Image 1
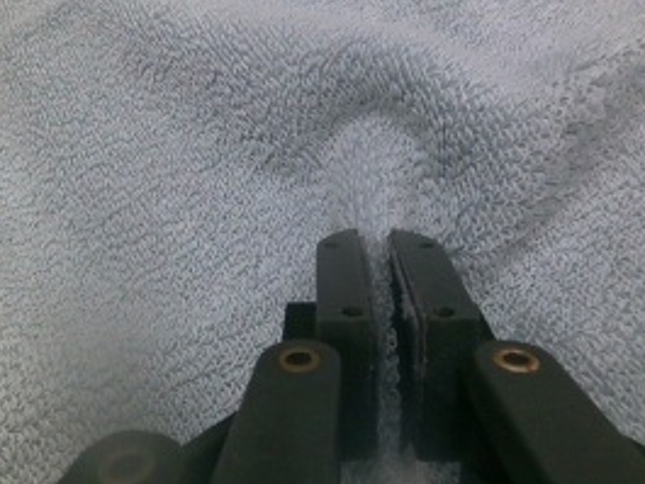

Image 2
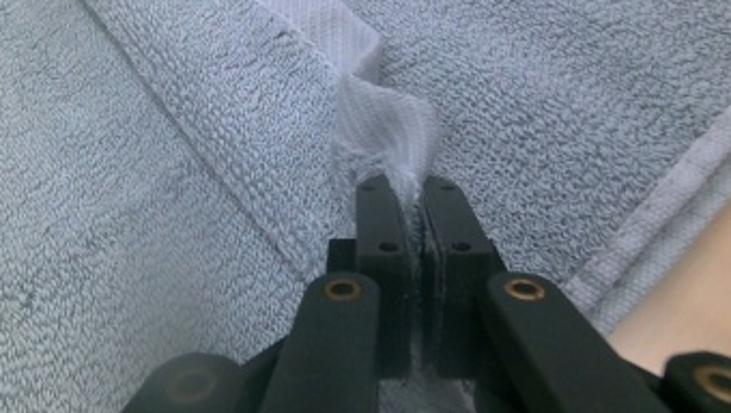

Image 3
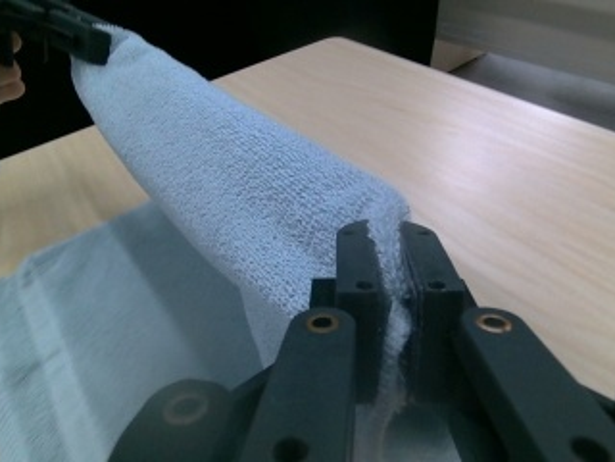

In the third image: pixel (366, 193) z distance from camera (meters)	0.12
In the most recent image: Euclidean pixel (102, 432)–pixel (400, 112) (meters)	0.41
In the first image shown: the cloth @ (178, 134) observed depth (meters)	0.16
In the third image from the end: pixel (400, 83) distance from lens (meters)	0.14
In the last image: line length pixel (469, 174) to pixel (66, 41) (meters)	0.33
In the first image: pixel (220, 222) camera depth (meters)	0.13
